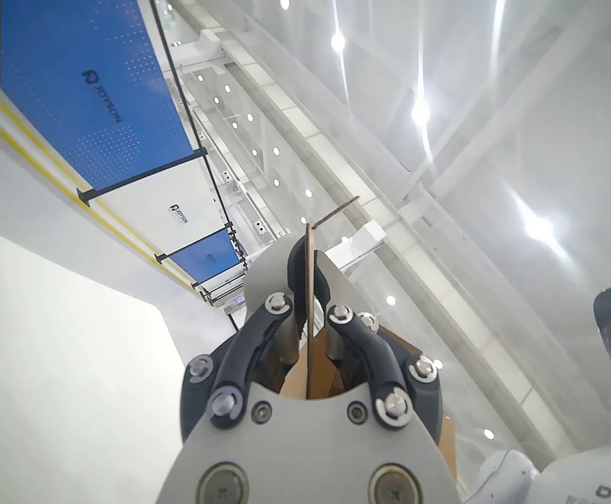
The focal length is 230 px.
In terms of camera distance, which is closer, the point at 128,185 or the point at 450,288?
the point at 128,185

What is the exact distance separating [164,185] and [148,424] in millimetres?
2444

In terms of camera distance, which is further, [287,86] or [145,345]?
[287,86]

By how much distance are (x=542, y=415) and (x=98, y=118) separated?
747.8cm

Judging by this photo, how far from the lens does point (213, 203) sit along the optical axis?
2803mm

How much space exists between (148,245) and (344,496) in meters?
3.422

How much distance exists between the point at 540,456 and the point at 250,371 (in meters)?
7.054

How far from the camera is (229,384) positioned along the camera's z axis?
2.54 inches

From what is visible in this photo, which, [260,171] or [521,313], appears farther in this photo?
[260,171]

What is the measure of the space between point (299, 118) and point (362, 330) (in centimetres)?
645.8

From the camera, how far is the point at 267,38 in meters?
5.241

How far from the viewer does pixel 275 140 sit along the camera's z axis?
6.622 meters

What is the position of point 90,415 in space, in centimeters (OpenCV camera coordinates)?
(-29.7, 22.0, 28.0)

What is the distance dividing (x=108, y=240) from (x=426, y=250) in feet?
16.711

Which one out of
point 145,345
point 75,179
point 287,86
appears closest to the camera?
point 145,345

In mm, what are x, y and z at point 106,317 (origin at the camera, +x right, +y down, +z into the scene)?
(-401, 128, 425)

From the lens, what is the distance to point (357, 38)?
12.305ft

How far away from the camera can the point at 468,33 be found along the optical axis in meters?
2.673

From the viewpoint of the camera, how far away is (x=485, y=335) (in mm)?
4281

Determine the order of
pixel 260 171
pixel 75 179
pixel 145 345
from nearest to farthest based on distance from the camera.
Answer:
pixel 145 345 < pixel 75 179 < pixel 260 171

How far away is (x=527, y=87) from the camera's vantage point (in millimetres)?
2540

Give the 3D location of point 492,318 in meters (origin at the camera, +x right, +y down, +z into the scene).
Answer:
(3.494, 1.289, 4.279)

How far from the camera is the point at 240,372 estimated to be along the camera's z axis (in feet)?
0.220
